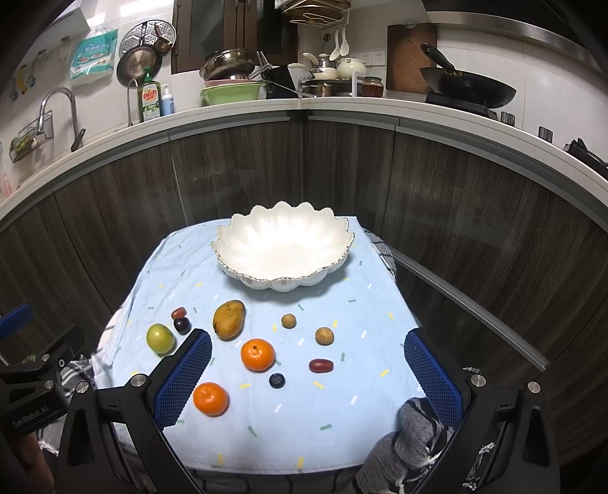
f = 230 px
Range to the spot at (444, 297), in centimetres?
Estimated at 51.8 cm.

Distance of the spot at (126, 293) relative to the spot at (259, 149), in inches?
Roughly 26.6 in.

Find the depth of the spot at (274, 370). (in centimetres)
Somewhere near 30.2 cm.

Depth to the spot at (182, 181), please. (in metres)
Roughly 0.596 m.

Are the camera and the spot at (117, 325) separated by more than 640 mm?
no

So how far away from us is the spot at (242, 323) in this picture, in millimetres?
Its depth is about 356 mm.

